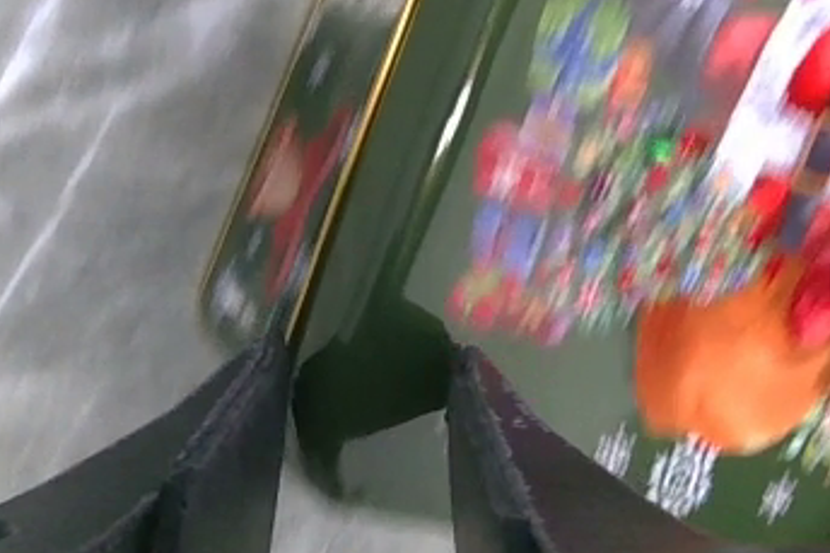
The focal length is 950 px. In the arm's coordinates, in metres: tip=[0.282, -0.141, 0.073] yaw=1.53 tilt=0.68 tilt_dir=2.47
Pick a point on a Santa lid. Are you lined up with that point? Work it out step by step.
Santa lid: pixel (792, 100)
Spot straight below the gripper: (364, 362)
Error right in the image: about 0.082 m
Error up in the image: about 0.036 m
Image right, in the arm's axes = (cos(yaw), sin(yaw)) = (cos(1.53), sin(1.53)) = (0.041, 0.999)
Image up, in the arm's axes = (-sin(yaw), cos(yaw)) = (-0.999, 0.041)
Move = error right * image right + error up * image up = 0.082 * (0.041, 0.999) + 0.036 * (-0.999, 0.041) = (-0.033, 0.083) m
Target = tip + move = (0.282, -0.141) + (-0.033, 0.083) = (0.249, -0.058) m
Length of the move = sqrt((-0.033)^2 + 0.083^2) = 0.089 m
Lined up (within 0.02 m)? 0.089 >= 0.02, so no
